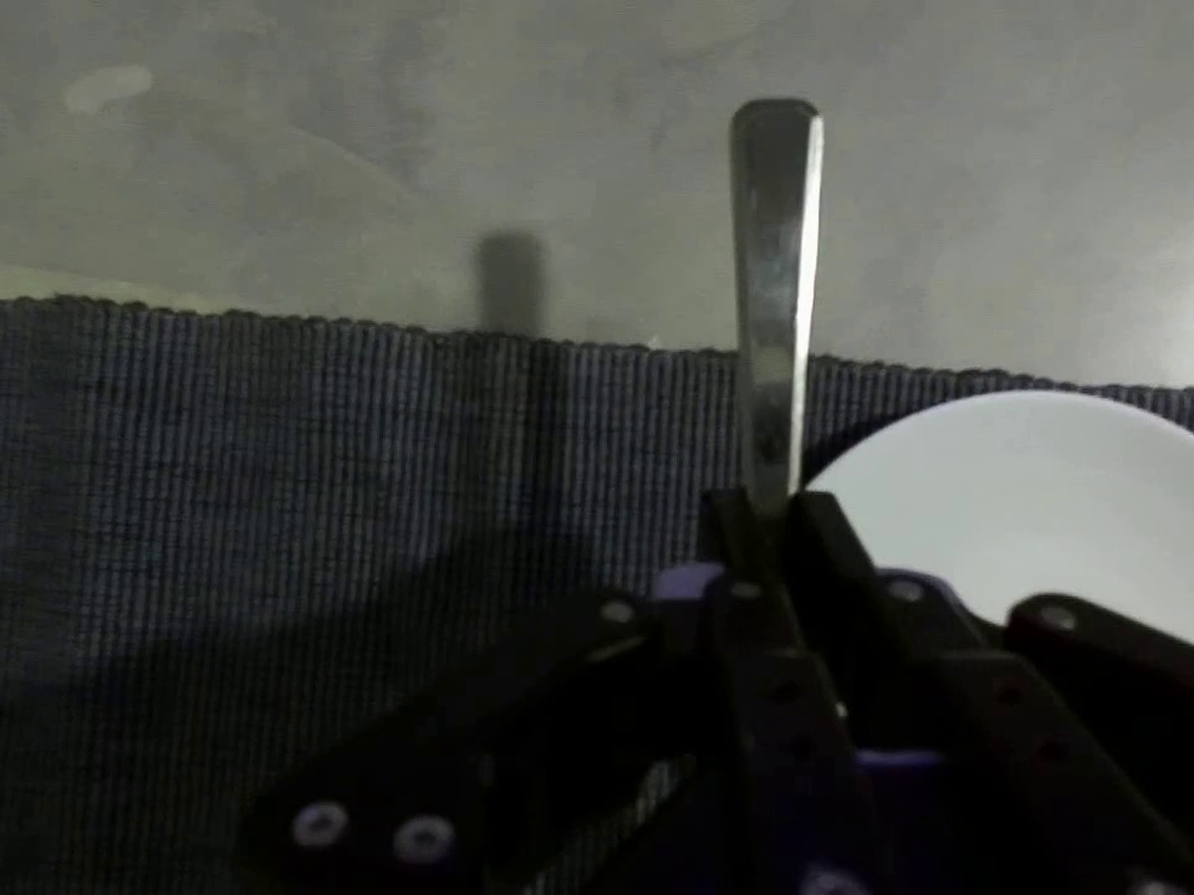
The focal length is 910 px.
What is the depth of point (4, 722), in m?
0.216
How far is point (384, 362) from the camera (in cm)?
21.7
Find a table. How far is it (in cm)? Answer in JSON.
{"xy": [343, 137], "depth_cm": 22.4}
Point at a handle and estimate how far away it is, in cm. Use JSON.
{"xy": [777, 188], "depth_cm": 16.2}
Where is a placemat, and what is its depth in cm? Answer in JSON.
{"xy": [193, 448], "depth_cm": 21.8}
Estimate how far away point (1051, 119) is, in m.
0.223
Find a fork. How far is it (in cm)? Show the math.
Pixel: (774, 286)
Edges: (777, 98), (777, 517)
Span in the image = 517 - 98 = 419 px
Actual span ~ 7.5 cm
Distance = focal length * actual span / span in the image = 910 * 7.5 / 419 = 16.3 cm
